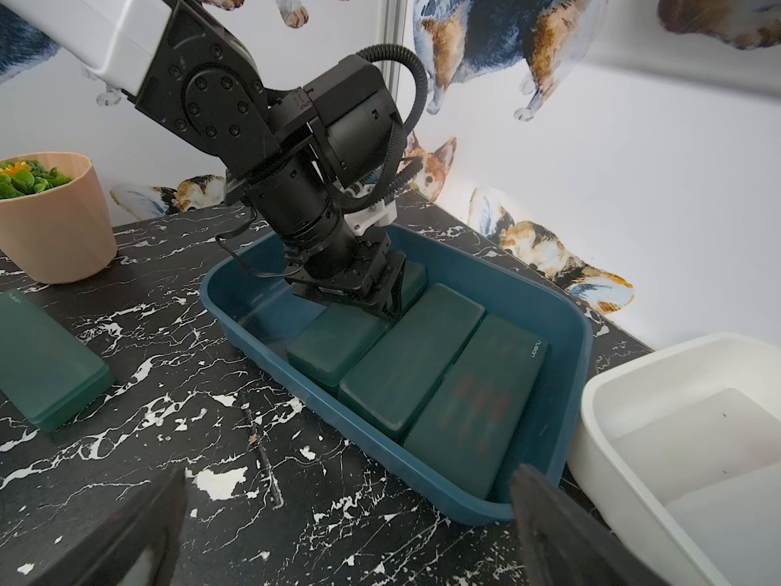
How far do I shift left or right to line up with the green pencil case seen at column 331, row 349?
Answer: 0.8 in to the left or so.
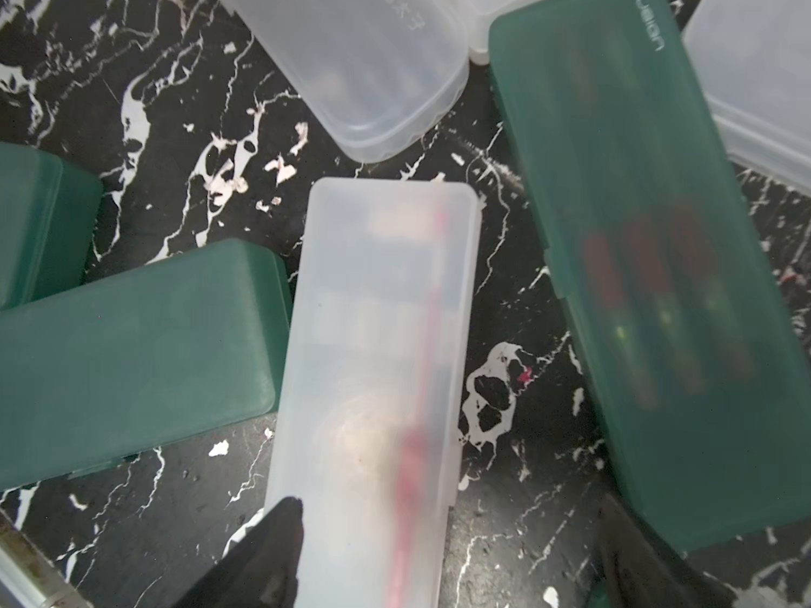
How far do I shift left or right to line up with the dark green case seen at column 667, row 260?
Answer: 3.2 in to the right or so.
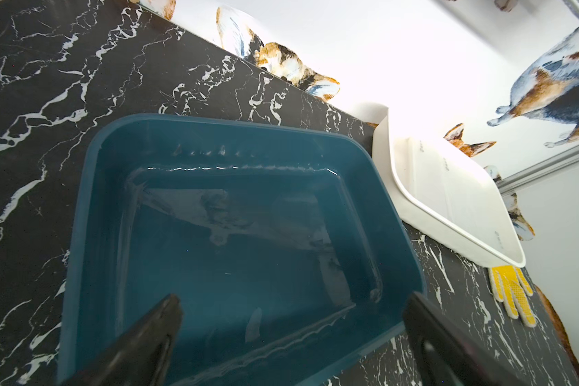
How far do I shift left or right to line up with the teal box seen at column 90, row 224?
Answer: 6.0 in to the left or so.
